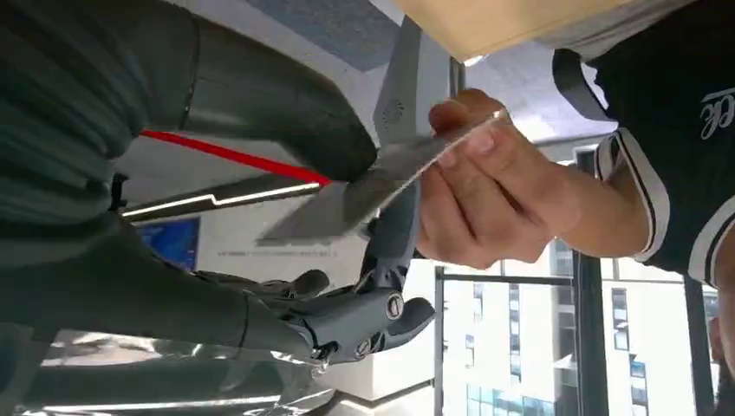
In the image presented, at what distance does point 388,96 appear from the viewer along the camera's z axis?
139.4 centimetres
